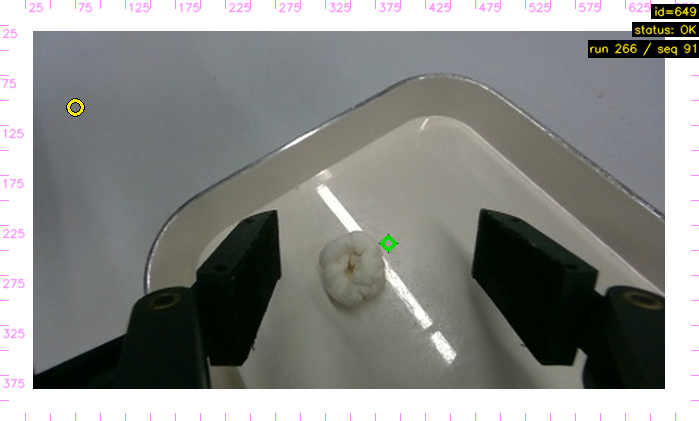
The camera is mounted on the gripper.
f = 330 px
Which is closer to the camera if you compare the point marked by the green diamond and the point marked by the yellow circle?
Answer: point marked by the green diamond
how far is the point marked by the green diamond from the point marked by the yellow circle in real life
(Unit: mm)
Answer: 191
